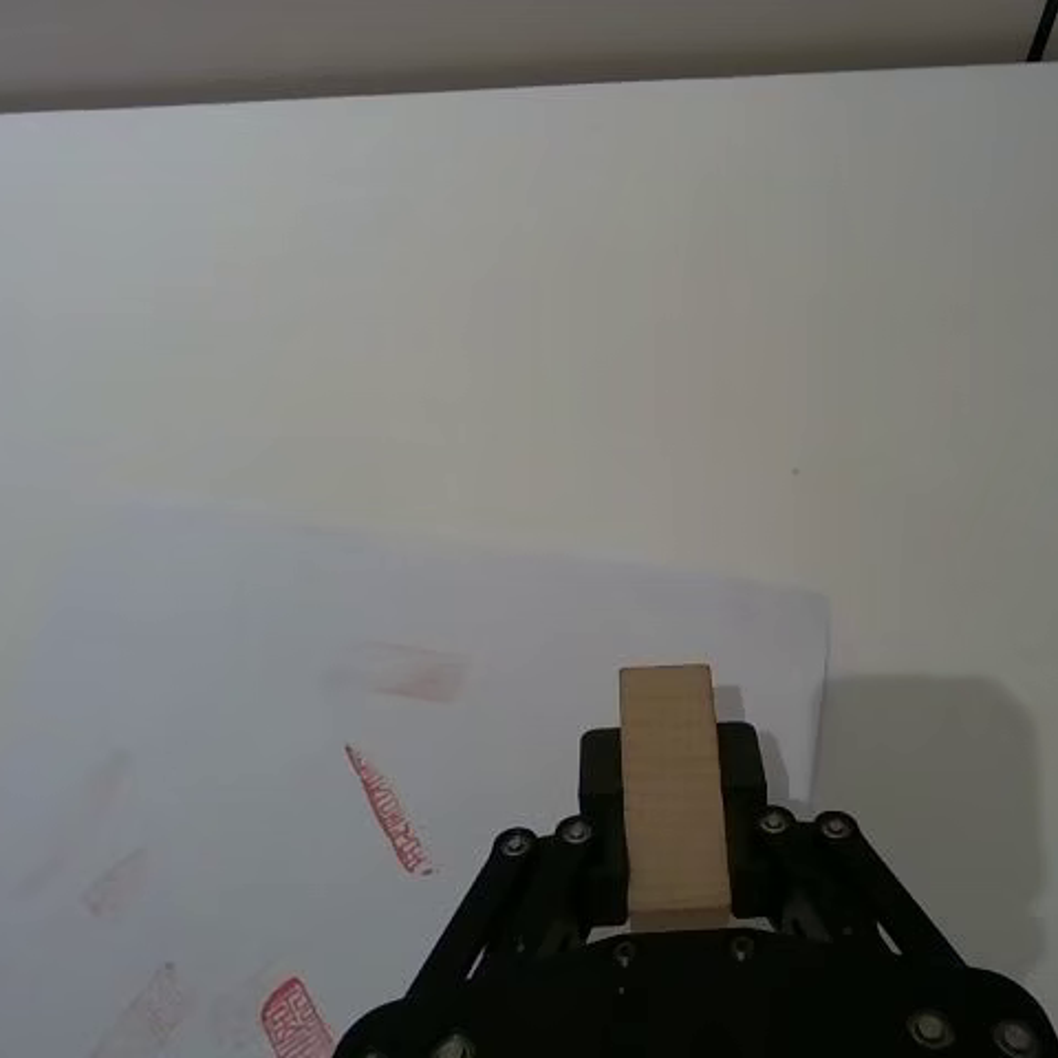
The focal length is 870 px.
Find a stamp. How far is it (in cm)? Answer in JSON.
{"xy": [395, 825], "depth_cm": 22.3}
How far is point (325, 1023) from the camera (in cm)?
21.0
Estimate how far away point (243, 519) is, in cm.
25.8
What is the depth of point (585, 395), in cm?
25.9
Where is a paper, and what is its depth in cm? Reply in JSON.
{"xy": [292, 728], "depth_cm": 23.4}
